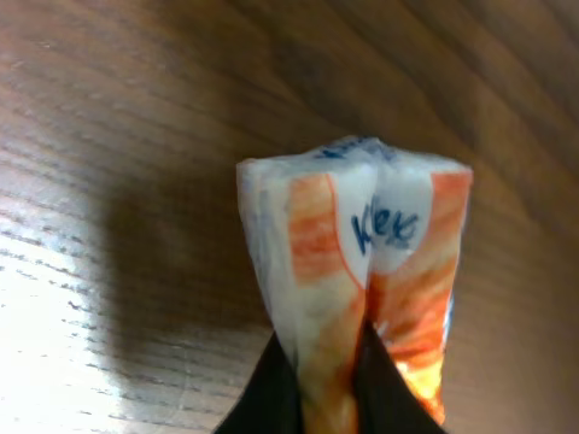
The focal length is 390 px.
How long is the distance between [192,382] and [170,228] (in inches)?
1.62

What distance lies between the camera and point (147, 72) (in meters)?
0.084

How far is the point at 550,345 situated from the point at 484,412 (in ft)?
0.119

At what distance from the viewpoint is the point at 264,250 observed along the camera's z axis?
7.9 centimetres

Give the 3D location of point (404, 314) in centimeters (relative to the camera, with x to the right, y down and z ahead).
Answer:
(2.7, 2.3, 9.1)

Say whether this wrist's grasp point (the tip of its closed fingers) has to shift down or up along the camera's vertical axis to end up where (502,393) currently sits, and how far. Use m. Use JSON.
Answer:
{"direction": "down", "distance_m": 0.031}

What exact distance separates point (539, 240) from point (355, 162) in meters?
0.090

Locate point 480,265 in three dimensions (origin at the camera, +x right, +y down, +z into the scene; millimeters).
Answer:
(62, 16, 122)

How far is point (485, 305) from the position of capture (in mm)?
127

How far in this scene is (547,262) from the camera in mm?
131

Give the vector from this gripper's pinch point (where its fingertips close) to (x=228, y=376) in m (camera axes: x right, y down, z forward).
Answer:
(-0.022, 0.008, 0.010)

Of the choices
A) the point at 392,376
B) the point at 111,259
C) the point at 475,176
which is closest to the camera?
the point at 392,376

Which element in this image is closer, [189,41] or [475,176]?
[189,41]

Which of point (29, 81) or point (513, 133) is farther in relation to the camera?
point (513, 133)

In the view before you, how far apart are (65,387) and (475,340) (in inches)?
4.73

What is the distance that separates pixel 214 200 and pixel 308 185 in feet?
0.104

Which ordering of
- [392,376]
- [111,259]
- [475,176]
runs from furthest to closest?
[475,176] → [111,259] → [392,376]

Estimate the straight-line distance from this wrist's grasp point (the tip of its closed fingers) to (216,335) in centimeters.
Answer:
2.6

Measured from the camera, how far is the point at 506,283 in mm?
128

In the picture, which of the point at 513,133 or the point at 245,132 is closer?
the point at 245,132

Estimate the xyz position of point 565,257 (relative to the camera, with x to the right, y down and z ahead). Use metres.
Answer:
(0.100, 0.015, 0.134)

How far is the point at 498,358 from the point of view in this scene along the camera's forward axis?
0.440 ft

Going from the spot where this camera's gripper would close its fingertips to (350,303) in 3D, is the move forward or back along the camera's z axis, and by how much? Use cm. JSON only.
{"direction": "back", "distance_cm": 2.1}

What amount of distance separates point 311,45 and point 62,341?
8.9 cm

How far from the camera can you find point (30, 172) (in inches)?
3.24

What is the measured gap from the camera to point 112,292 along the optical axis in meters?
0.092

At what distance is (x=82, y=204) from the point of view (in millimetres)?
86
